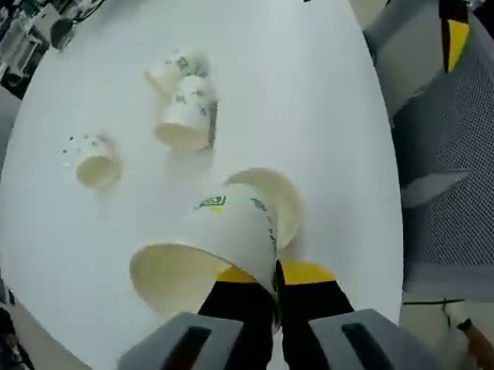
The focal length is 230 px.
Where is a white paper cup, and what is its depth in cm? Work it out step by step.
Location: (274, 187)
Edge pixels: (247, 169), (297, 230)
Span in pixels = √((297 - 247)² + (230 - 169)²) = 79 px
True span ≈ 6.2 cm
Distance from the camera = focal length · true span / span in pixels = 230 · 6.2 / 79 = 18.1 cm
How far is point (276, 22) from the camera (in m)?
0.371
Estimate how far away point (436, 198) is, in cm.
21.6
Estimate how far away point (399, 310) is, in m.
0.209
